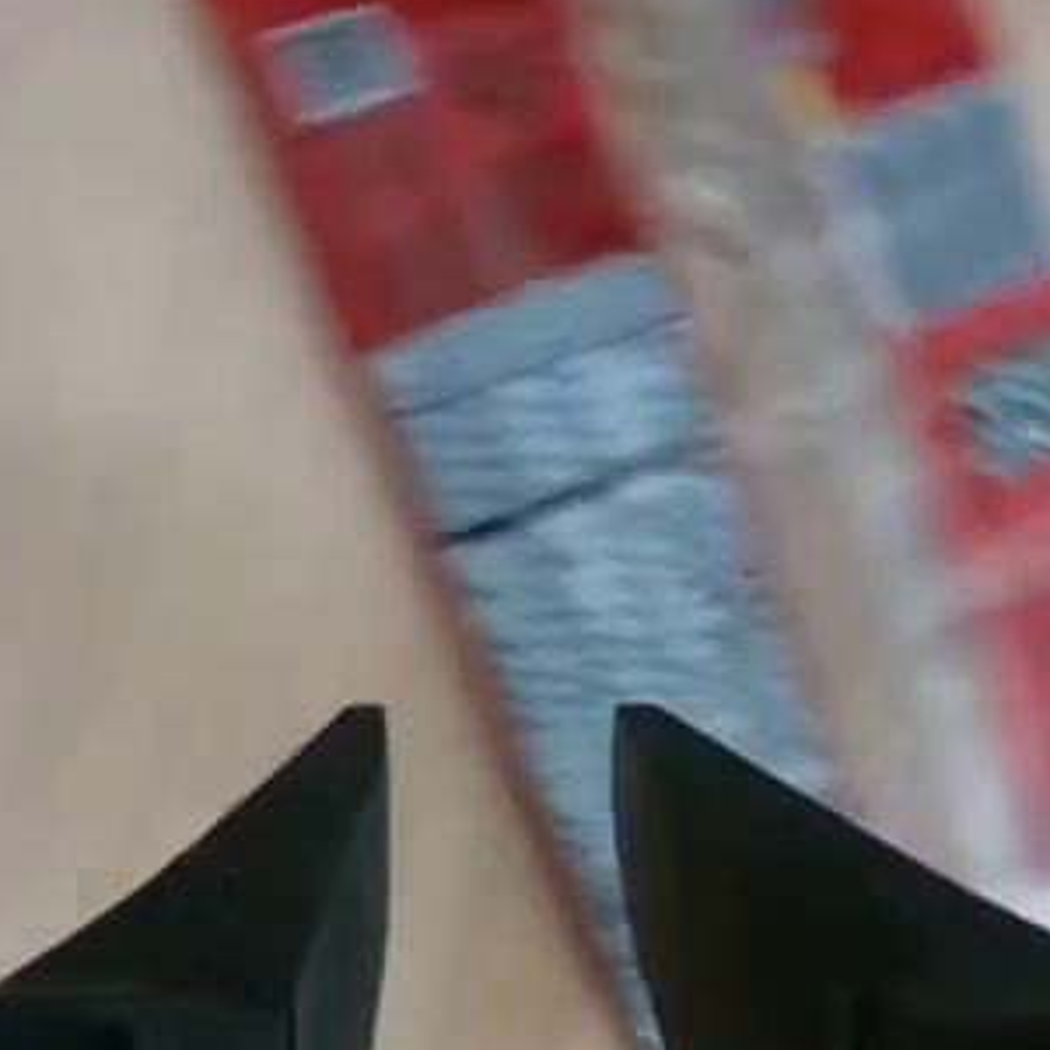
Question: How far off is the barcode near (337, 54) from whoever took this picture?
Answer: About 5.5 in

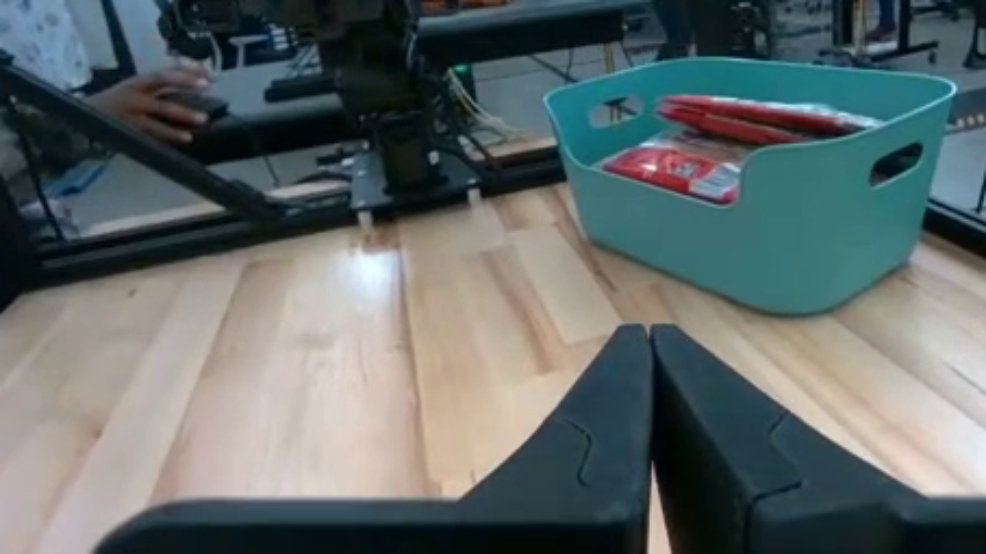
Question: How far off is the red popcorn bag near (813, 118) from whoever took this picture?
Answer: About 17.5 in

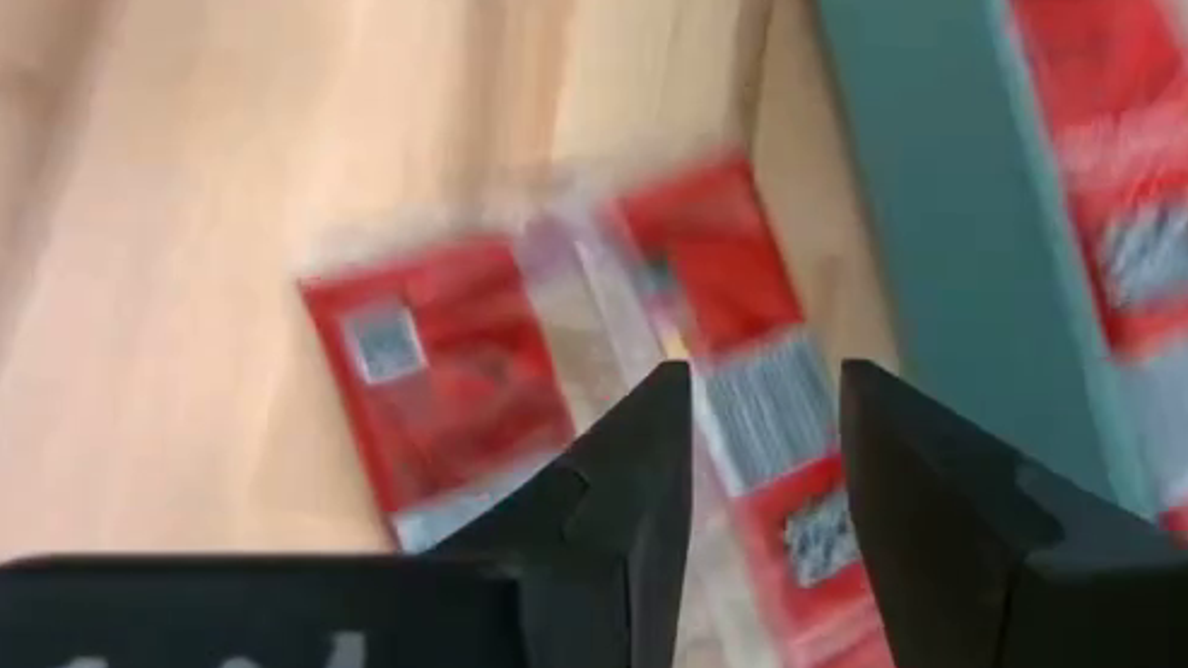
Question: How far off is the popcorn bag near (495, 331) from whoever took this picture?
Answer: About 6.9 in

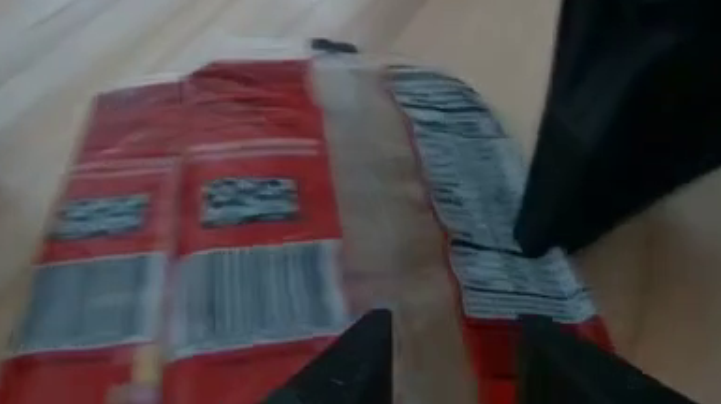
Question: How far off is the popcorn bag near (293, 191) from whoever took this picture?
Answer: About 7.0 in

